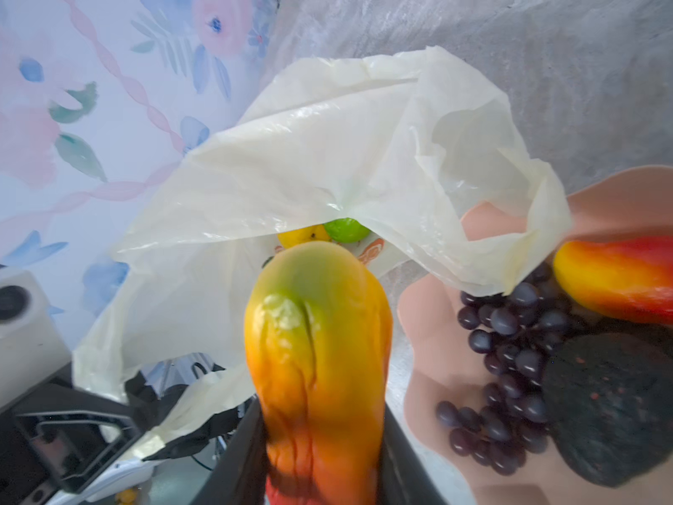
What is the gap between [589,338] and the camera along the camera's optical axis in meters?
0.179

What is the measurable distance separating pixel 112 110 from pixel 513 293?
0.654 meters

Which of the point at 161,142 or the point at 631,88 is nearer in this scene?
the point at 631,88

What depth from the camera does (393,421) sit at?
7.7 centimetres

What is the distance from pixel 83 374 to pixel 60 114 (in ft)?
1.620

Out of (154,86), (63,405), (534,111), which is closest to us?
(63,405)

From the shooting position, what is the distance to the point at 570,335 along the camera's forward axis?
21.3 cm

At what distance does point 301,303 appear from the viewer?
71mm

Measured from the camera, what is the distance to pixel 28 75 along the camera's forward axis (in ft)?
1.306

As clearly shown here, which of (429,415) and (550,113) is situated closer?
(429,415)

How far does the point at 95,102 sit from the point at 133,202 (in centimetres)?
17.1

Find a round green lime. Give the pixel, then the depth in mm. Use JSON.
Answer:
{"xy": [345, 229], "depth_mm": 341}

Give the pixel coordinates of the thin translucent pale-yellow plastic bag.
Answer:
[329,152]

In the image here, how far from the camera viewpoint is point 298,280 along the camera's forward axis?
0.074 metres

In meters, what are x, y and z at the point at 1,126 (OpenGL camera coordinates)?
(-0.502, 0.178, -0.390)

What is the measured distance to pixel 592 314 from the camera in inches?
8.63

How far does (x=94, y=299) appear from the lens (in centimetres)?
54.4

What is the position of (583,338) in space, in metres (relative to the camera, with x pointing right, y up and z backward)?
(0.148, -0.048, -0.181)

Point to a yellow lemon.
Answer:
[302,236]

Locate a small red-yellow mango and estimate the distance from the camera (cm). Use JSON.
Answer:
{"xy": [651, 280], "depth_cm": 17.8}

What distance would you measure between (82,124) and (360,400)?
635 mm
